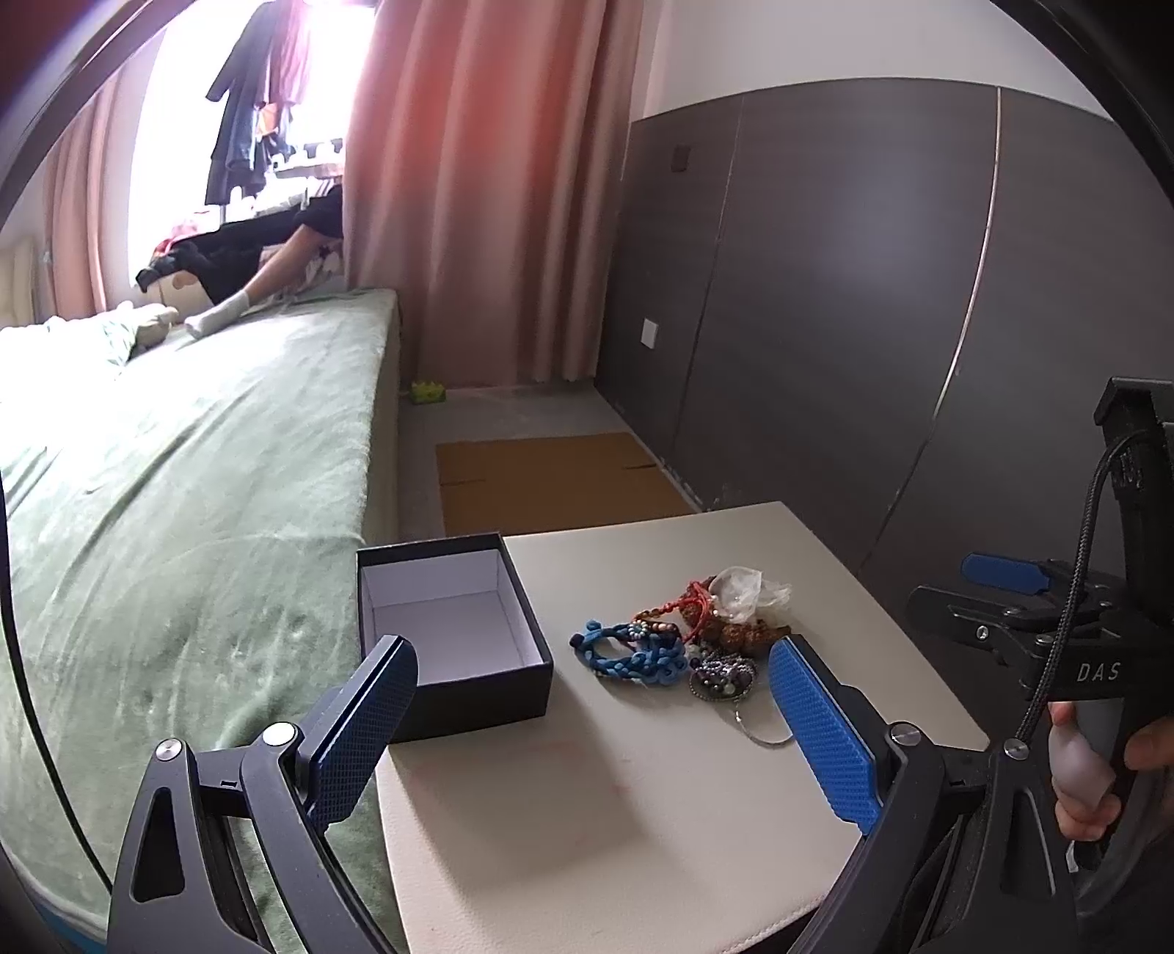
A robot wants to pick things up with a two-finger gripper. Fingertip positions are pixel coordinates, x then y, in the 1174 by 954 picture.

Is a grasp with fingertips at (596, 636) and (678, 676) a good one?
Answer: No

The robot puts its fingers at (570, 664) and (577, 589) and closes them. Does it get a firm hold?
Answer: No

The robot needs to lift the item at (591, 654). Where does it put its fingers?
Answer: [[627, 703], [632, 611]]

